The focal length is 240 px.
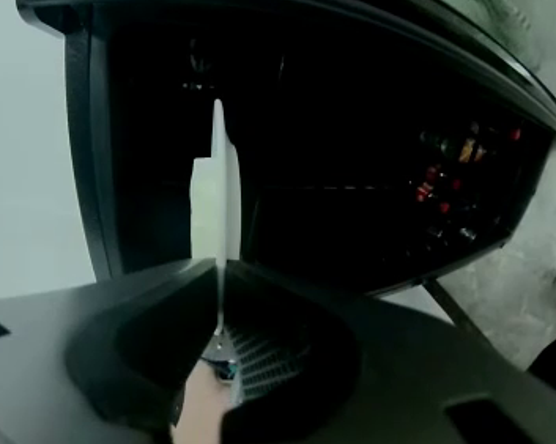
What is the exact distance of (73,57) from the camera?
0.092m

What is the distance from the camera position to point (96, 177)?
15.4 centimetres

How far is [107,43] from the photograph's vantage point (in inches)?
3.98

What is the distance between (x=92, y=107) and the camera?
0.392 ft

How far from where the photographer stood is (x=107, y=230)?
0.201 m
